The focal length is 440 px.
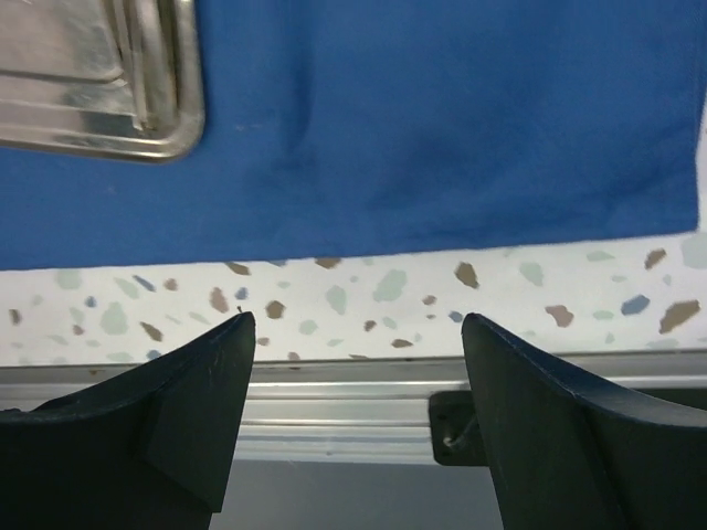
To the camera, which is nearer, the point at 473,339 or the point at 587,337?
the point at 473,339

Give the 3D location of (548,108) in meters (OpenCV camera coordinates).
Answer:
(0.084, -0.073, 0.194)

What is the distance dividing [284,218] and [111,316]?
17.1cm

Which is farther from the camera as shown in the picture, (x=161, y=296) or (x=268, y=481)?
(x=268, y=481)

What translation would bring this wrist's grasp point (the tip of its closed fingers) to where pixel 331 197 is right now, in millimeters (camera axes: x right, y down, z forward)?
(-15, -58, 83)

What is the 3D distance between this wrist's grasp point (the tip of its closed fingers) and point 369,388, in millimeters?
179

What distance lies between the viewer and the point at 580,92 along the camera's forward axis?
0.619 ft

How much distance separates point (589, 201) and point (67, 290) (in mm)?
339

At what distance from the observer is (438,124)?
204 mm

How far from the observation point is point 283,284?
0.279 metres

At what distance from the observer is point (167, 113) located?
221mm

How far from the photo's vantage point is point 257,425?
1.160ft

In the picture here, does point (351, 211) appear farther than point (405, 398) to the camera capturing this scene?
No

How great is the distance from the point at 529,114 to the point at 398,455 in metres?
0.270

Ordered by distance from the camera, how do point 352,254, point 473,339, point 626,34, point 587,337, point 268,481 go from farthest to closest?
point 268,481, point 587,337, point 352,254, point 626,34, point 473,339

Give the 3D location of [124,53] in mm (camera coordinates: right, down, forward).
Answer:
(-117, -107, 211)

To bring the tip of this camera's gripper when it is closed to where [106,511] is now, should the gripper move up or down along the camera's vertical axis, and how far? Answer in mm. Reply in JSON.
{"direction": "down", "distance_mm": 19}

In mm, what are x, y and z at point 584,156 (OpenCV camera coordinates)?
(103, -53, 199)

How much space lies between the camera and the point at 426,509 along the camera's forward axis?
0.380m

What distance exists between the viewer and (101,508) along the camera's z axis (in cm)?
6.5

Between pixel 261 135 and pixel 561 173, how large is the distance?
148 mm

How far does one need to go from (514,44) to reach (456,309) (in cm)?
14.9

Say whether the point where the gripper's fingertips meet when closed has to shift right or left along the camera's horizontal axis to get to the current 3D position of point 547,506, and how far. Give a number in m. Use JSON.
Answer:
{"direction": "right", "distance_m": 0.037}

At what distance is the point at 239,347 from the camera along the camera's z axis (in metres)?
0.129

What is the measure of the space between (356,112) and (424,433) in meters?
0.239

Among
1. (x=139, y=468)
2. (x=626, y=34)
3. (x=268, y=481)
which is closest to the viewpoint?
(x=139, y=468)

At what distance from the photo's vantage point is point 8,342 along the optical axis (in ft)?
1.141
